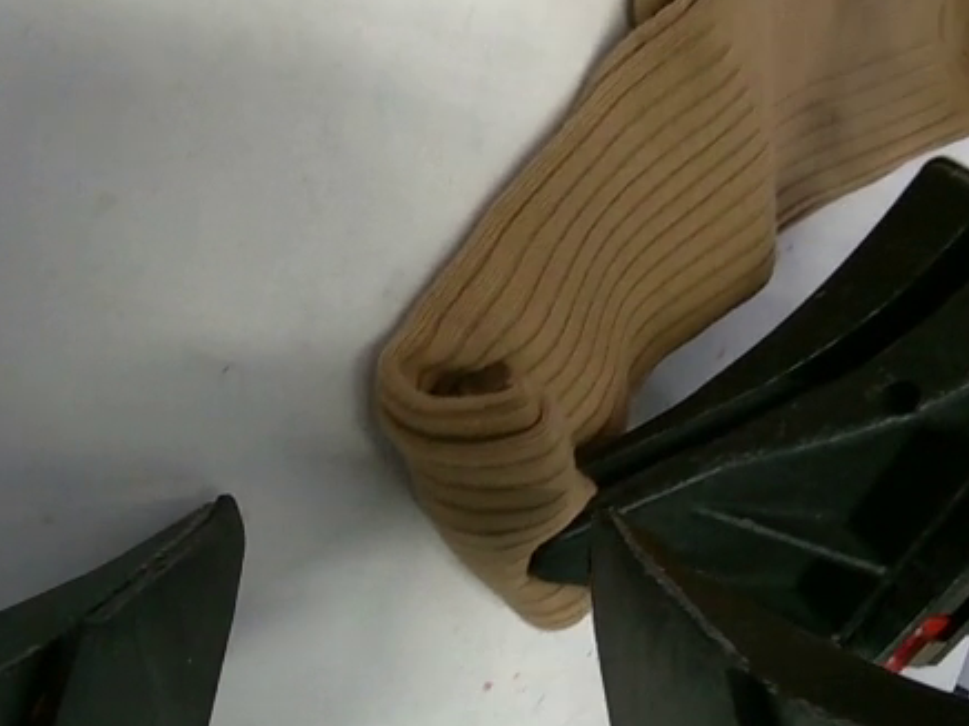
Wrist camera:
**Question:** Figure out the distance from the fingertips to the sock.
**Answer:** 0.160 m

